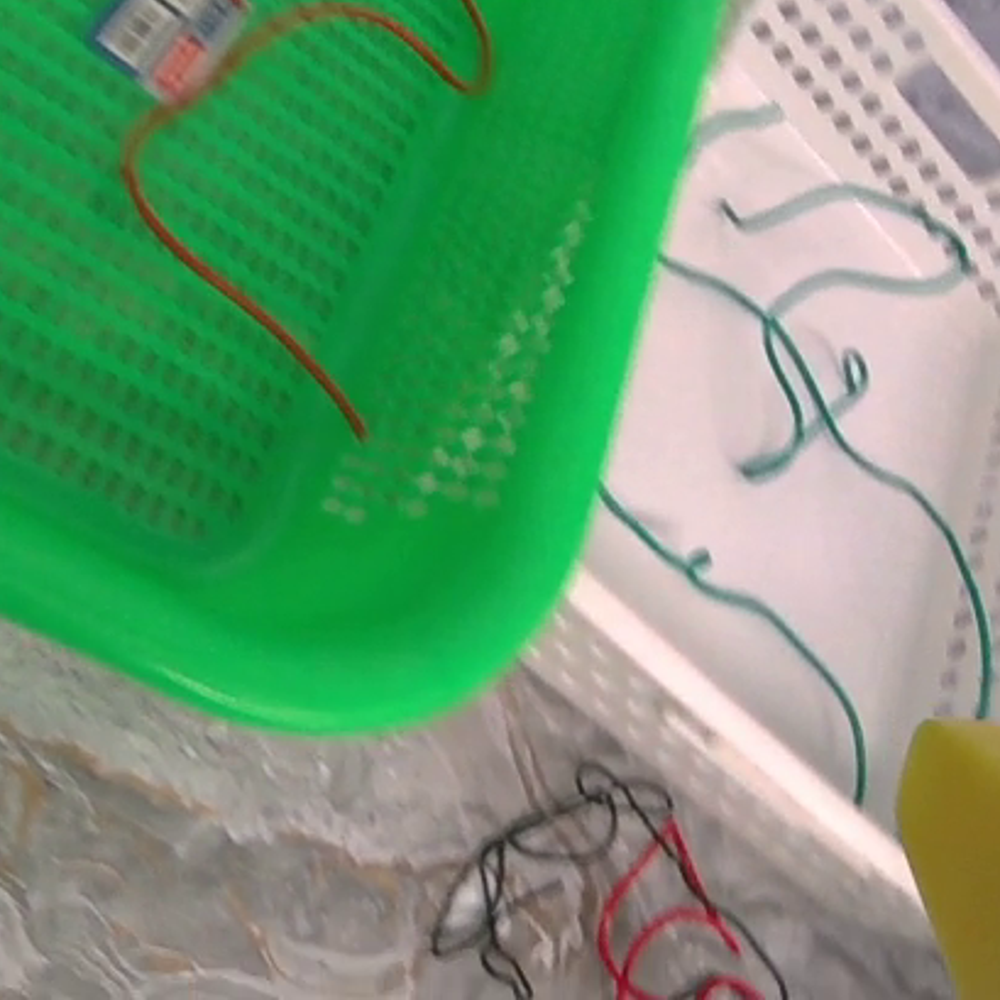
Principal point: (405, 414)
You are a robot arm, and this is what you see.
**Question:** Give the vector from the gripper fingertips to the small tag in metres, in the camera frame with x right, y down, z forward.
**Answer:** [-0.073, -0.156, 0.203]

